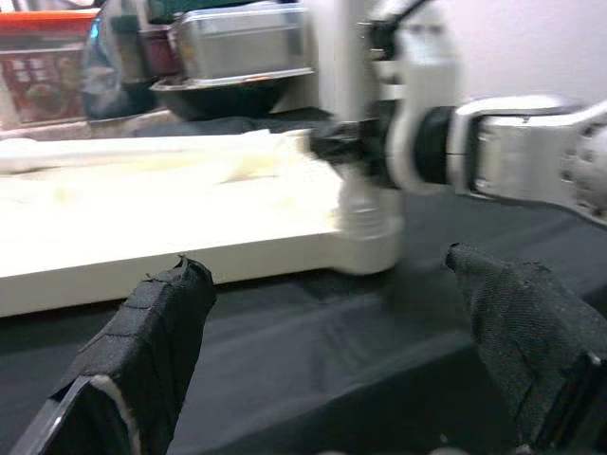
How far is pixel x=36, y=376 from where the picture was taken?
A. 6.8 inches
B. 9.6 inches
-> B. 9.6 inches
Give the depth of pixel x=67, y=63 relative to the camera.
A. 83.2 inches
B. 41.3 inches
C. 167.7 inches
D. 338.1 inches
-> B. 41.3 inches
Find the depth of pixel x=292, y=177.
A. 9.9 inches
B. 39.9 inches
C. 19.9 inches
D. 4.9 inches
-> C. 19.9 inches
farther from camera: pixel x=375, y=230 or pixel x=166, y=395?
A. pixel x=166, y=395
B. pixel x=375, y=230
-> B. pixel x=375, y=230
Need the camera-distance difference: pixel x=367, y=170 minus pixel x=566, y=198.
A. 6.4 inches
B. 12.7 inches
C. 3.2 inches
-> C. 3.2 inches
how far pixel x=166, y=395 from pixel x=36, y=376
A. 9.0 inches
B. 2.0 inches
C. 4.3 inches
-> A. 9.0 inches
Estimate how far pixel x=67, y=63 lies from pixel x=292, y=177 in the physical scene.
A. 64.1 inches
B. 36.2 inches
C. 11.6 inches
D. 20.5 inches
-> B. 36.2 inches
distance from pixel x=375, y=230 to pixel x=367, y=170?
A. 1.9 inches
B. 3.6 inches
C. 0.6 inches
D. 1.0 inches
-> A. 1.9 inches
